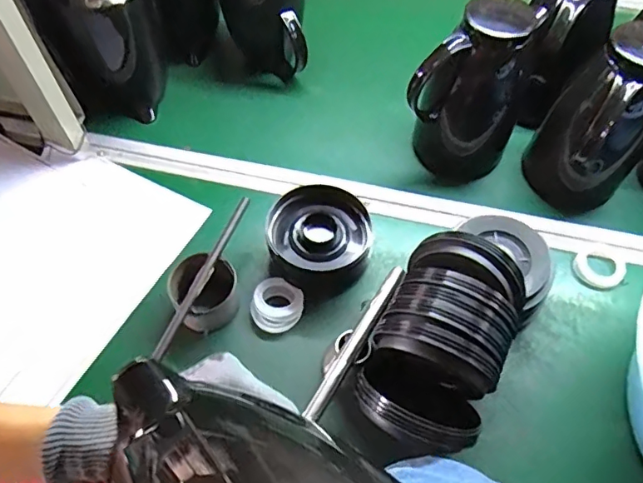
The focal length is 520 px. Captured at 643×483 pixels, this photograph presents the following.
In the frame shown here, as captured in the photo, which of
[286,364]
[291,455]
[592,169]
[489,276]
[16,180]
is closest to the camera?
[291,455]

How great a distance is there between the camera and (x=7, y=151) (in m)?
0.739

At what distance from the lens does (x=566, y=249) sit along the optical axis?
2.156 ft

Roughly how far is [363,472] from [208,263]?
0.337 metres

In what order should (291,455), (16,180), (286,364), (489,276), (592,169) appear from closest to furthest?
(291,455), (489,276), (286,364), (592,169), (16,180)

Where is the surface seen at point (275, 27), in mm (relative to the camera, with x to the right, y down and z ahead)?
(-69, -322, 787)

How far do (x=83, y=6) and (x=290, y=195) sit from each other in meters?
0.368

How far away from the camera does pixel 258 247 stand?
0.656 metres

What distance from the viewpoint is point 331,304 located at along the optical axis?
62.7cm

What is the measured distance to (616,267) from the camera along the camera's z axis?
2.108ft

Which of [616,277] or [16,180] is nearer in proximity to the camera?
[616,277]

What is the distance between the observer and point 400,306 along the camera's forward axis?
1.690 ft

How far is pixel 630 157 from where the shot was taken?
0.646 m

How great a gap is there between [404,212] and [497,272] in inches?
8.56

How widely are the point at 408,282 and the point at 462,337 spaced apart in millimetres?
76

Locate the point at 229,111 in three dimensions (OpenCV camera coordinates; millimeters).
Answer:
(-141, -199, 796)

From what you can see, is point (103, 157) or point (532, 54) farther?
point (103, 157)

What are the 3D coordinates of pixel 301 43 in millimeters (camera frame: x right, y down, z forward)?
(-29, -291, 768)

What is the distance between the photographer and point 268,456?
284 mm

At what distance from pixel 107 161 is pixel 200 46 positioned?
0.277 metres

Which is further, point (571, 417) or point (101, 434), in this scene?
point (571, 417)

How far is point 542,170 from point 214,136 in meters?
0.481

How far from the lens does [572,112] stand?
0.640m
